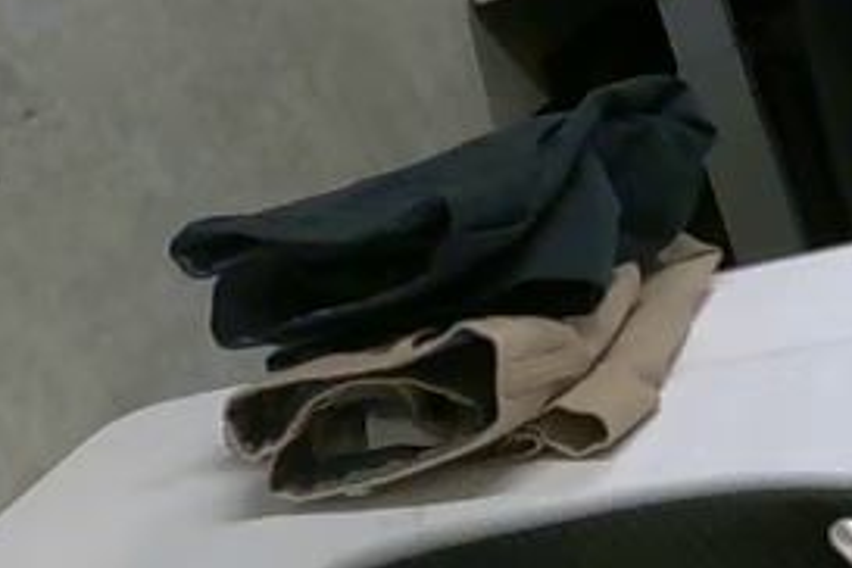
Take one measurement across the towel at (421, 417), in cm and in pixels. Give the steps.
Physical span ≈ 23.0 cm
Edges: (269, 468), (689, 328)
Span in pixels = √((689 − 269)² + (468 − 328)²) = 443 px
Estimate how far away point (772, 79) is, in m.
1.70
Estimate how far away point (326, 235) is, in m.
0.60
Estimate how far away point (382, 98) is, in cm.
146.8
